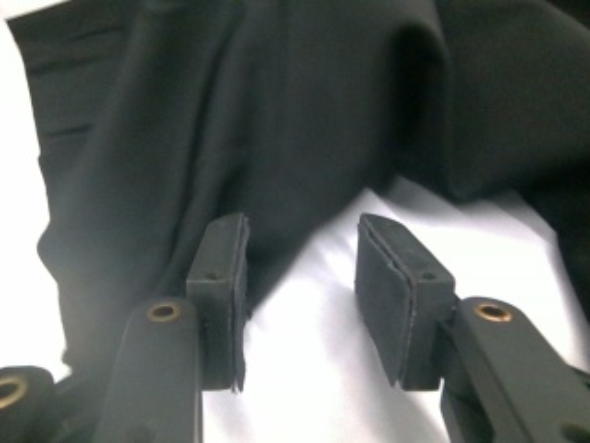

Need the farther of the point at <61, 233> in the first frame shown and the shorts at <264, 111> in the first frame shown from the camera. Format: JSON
{"estimate": "shorts at <264, 111> in the first frame shown"}
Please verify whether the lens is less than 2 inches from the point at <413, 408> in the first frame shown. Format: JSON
{"estimate": false}
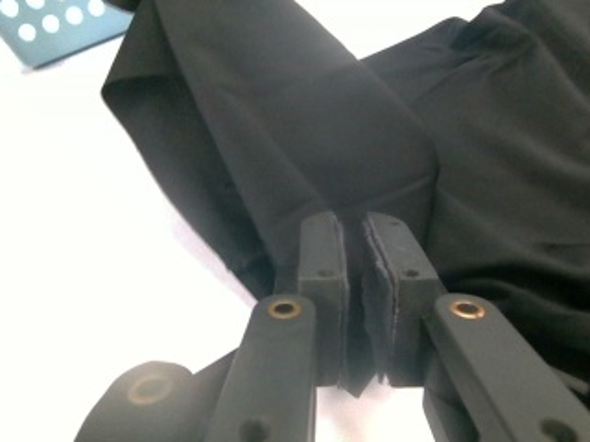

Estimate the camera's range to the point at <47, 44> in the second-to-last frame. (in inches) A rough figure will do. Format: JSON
{"estimate_in": 7}
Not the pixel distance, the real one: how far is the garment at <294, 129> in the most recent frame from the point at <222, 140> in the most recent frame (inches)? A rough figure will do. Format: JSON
{"estimate_in": 1}
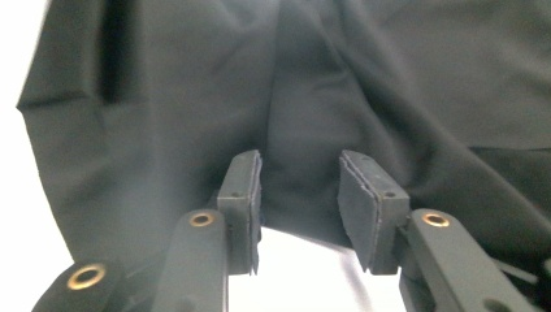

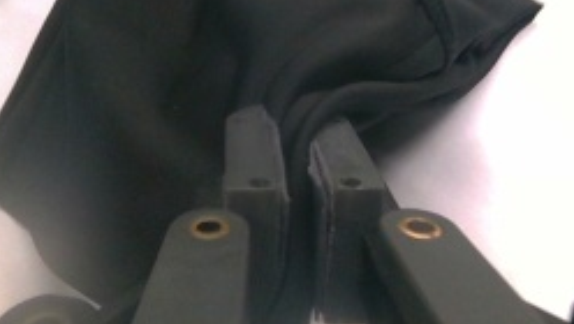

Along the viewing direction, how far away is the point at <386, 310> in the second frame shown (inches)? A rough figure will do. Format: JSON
{"estimate_in": 3}
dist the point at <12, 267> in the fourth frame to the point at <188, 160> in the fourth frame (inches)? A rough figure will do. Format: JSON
{"estimate_in": 3}
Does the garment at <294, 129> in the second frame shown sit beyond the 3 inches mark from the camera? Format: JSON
{"estimate": true}
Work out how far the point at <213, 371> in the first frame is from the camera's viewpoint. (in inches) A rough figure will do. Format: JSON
{"estimate_in": 3}
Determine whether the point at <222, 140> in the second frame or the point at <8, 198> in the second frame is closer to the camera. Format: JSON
{"estimate": "point at <222, 140> in the second frame"}
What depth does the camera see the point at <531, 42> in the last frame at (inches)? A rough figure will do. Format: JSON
{"estimate_in": 9}
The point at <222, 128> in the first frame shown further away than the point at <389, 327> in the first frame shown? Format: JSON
{"estimate": true}
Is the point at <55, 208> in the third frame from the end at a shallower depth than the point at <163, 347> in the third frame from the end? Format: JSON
{"estimate": false}
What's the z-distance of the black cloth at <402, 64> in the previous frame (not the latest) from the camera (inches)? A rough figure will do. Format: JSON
{"estimate_in": 5}
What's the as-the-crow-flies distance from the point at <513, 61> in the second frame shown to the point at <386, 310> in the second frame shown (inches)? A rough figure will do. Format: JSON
{"estimate_in": 7}
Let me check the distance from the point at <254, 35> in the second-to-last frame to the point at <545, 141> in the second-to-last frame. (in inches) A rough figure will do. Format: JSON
{"estimate_in": 6}
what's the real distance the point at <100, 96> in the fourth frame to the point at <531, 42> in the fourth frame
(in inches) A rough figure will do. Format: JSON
{"estimate_in": 7}
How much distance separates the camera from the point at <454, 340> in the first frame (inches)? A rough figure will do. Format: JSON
{"estimate_in": 3}
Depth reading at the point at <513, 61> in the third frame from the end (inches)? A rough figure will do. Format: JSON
{"estimate_in": 8}
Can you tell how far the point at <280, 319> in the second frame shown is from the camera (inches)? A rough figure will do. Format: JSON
{"estimate_in": 3}
